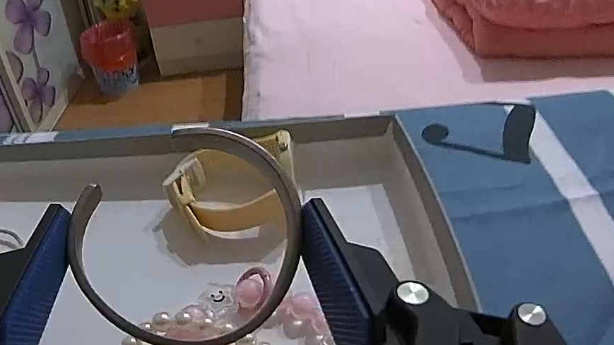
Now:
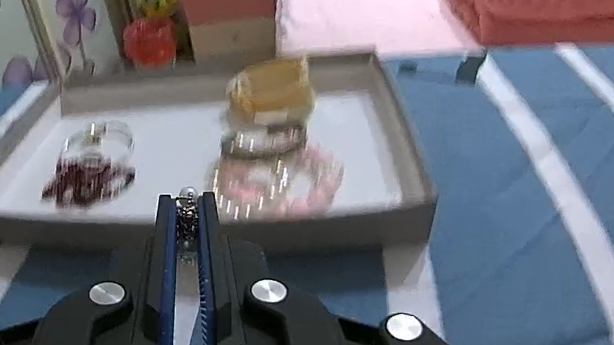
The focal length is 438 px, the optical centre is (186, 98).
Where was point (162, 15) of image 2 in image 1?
[121, 17]
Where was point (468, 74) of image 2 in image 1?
[517, 144]
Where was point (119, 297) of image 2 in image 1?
on the gripper
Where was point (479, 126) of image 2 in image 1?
[545, 242]
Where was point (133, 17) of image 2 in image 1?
[91, 20]
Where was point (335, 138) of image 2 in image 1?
hidden
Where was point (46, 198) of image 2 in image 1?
out of view
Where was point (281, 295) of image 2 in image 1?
on the gripper
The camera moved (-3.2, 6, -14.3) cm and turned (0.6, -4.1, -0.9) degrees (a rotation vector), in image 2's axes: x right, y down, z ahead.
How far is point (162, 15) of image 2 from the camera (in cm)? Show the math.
Same point in image 1: (121, 17)
Lens distortion: small
With the camera's turn undone = (121, 17) rotated by (-0.6, 4.1, 0.9) degrees = (154, 22)
Disparity in x = 154 - 162 = -8 px, too small to triangulate
Estimated depth: about 223.4 cm
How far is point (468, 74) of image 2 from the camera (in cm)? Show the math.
Same point in image 1: (517, 144)
Lens distortion: too large to triangulate
Estimated depth: about 36.3 cm
